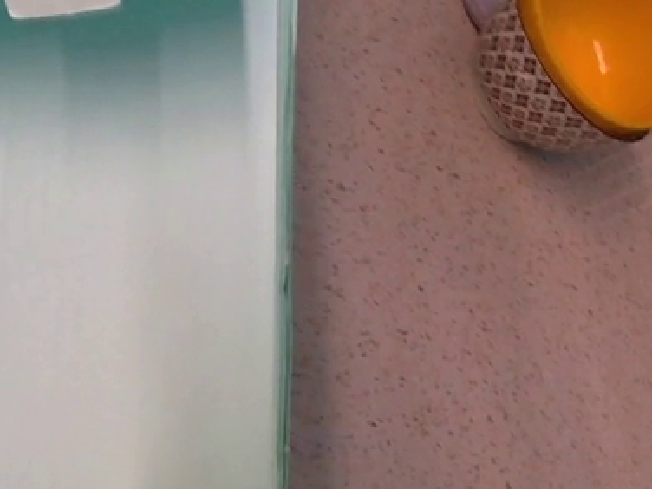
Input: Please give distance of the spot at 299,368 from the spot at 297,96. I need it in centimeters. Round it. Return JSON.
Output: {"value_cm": 14}
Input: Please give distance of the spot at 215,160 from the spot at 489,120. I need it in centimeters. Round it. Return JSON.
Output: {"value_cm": 32}
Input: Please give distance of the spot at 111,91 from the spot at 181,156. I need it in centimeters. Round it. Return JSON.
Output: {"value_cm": 2}
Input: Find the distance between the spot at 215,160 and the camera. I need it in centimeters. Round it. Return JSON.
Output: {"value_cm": 13}
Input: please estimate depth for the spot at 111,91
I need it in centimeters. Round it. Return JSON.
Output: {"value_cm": 13}
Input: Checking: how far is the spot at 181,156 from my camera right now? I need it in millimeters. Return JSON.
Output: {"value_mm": 131}
